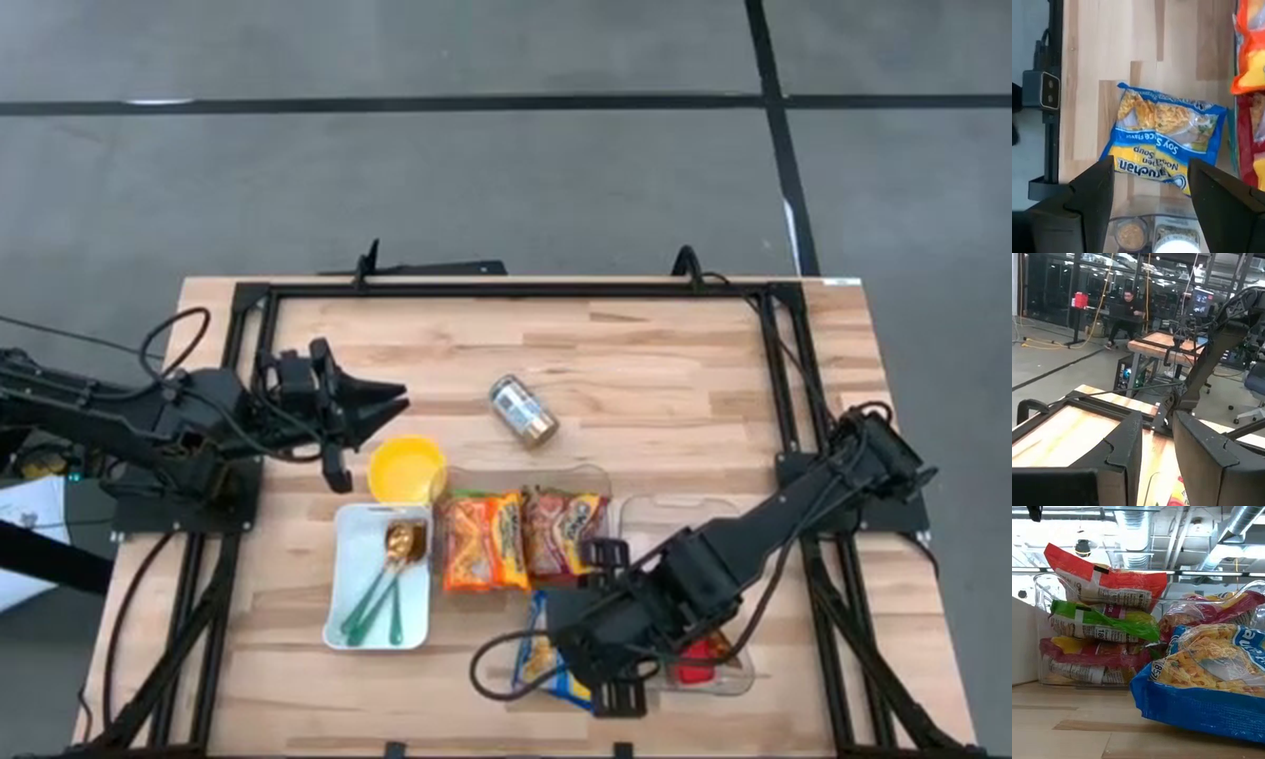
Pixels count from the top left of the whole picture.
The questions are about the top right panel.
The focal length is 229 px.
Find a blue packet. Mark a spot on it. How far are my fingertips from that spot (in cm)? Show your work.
Where the fingertips would meet: at (1153, 166), depth ≈ 10.9 cm
Blue packet: at (1165, 137), depth ≈ 25.6 cm
Forward = object depth - fingertip depth = 25.6 - 10.9 = 14.7 cm
Right of the fingertips ≈ 2.8 cm
Down from the fingertips ≈ -0.7 cm
Distance = √(forward² + right² + down²) = √(14.7² + 2.8² + (-0.7)²) = 15.0 cm
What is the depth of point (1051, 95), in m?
0.291
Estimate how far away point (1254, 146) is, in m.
0.216
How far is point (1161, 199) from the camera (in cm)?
30.2
